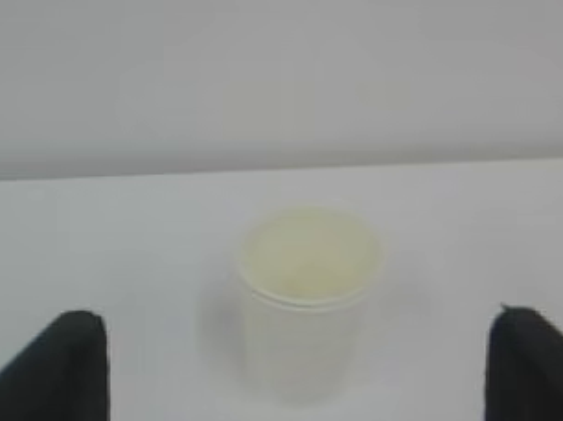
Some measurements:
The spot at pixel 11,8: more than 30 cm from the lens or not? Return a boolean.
true
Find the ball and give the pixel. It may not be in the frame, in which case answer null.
null
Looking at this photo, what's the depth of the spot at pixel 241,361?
48.3 cm
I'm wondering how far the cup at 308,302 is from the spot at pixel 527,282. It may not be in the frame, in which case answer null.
19.2 cm
